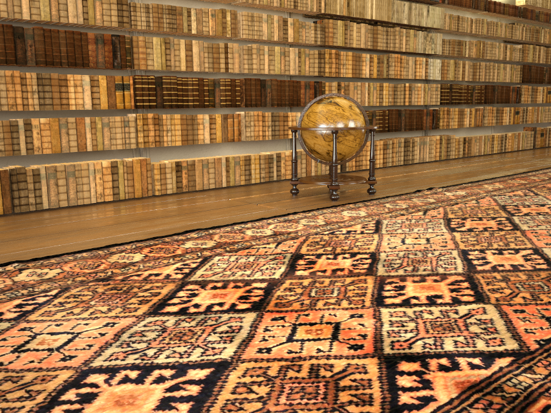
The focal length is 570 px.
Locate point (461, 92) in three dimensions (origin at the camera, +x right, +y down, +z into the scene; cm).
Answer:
(450, -276, 1395)

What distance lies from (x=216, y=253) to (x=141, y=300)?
1274mm

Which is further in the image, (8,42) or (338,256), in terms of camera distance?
(8,42)

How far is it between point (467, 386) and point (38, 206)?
237 inches

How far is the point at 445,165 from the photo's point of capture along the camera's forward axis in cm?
1218

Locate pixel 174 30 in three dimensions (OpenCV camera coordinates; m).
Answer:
(-1.51, -2.65, 8.60)

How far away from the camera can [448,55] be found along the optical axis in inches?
529

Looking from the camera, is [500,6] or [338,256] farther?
[500,6]

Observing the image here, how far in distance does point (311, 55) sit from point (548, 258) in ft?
22.6

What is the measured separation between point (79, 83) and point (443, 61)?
28.9ft

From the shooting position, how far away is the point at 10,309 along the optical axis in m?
3.58

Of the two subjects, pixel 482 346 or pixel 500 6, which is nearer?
pixel 482 346

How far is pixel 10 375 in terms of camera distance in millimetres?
2697

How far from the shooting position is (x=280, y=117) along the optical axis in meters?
10.2

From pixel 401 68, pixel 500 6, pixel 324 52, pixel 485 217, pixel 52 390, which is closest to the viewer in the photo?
pixel 52 390

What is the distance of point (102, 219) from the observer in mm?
6661

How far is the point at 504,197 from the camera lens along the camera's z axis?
7.65m

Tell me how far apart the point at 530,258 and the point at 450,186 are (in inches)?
170

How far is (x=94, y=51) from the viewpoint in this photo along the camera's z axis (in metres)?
7.84

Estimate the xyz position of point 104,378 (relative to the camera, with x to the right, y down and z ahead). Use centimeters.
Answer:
(-80, 80, 266)

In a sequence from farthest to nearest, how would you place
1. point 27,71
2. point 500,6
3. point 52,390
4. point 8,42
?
point 500,6, point 27,71, point 8,42, point 52,390

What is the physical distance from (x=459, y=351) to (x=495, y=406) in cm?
54

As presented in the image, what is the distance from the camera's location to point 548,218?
6.22m
